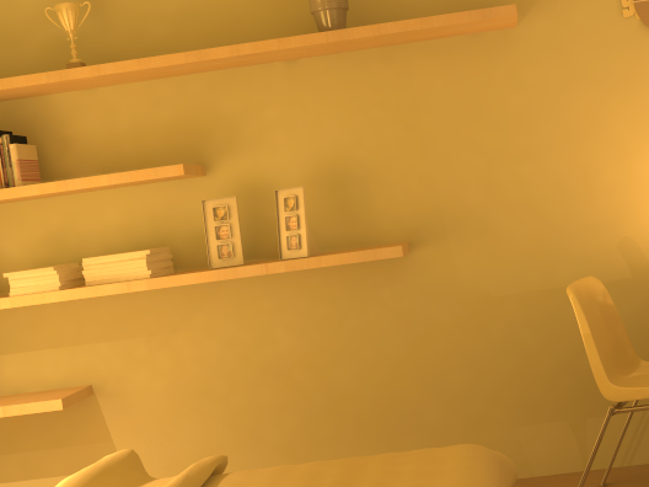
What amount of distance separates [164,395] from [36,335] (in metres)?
0.57

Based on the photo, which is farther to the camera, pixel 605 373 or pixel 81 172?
pixel 81 172

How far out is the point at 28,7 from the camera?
4.43 meters

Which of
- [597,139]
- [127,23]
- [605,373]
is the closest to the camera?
[605,373]

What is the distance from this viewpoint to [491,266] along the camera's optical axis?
165 inches

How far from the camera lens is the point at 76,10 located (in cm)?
424

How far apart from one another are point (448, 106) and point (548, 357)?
1.05 meters

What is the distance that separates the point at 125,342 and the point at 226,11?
1363 millimetres

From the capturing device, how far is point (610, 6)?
4.06 m

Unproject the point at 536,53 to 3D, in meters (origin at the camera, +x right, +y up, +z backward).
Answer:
(0.81, 0.73, -4.12)

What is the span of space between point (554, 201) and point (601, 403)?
0.81m

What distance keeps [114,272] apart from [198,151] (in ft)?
1.90

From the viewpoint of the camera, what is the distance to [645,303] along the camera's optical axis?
4.09m

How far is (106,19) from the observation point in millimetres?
4384

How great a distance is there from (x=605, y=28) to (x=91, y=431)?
257 centimetres

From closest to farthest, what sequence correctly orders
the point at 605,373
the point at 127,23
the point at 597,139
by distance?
the point at 605,373 < the point at 597,139 < the point at 127,23

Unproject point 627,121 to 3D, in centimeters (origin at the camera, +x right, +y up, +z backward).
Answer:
(116, 47, -407)

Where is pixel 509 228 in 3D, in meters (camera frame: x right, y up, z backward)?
(0.71, 0.06, -4.17)

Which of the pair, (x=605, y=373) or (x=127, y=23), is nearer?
(x=605, y=373)

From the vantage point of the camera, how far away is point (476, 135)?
13.7 ft

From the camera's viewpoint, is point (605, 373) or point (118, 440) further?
point (118, 440)

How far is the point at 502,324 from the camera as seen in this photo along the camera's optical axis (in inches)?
165

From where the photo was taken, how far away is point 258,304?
4.34 meters
